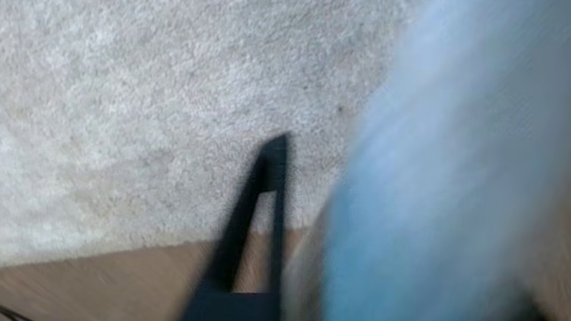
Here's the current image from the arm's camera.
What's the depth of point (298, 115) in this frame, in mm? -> 334 mm
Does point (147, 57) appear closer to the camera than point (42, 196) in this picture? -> yep
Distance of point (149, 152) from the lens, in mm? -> 407 mm
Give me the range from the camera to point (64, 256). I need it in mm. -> 601 mm
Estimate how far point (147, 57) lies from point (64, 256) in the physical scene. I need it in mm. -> 378 mm
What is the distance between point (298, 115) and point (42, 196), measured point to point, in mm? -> 325 mm
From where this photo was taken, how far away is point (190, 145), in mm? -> 387 mm
